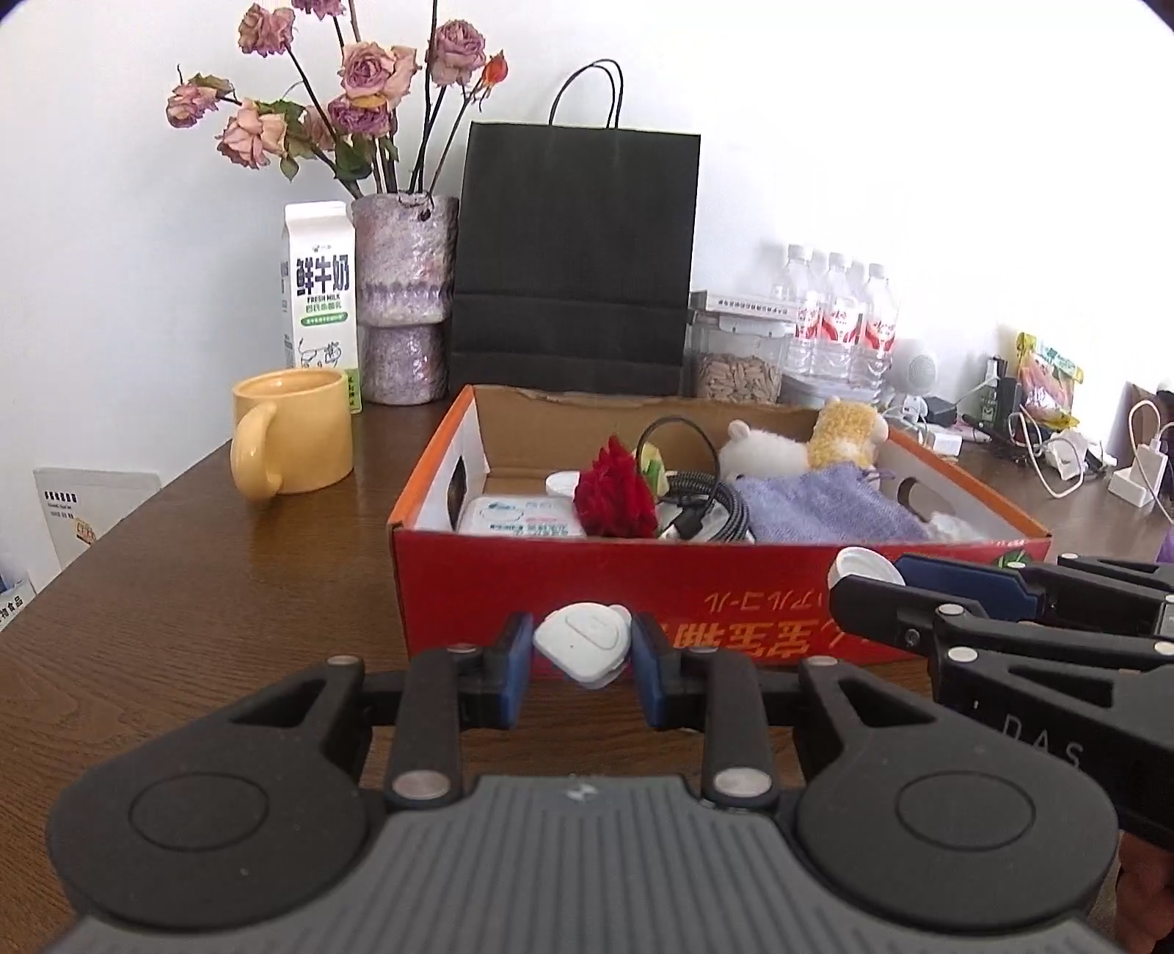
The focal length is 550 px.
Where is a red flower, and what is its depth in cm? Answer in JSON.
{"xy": [613, 498], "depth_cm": 25.6}
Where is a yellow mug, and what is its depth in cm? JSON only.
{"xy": [291, 439], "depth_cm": 34.6}
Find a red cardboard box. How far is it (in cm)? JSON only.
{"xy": [752, 597], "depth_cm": 20.4}
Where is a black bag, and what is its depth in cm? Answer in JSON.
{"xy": [577, 223], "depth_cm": 52.9}
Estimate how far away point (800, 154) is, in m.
0.59
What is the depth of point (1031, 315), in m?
0.67
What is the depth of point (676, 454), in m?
0.42
